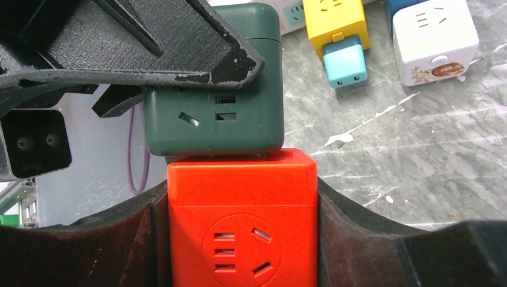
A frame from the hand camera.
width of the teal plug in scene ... 4.0 cm
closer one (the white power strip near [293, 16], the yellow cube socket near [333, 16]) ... the yellow cube socket
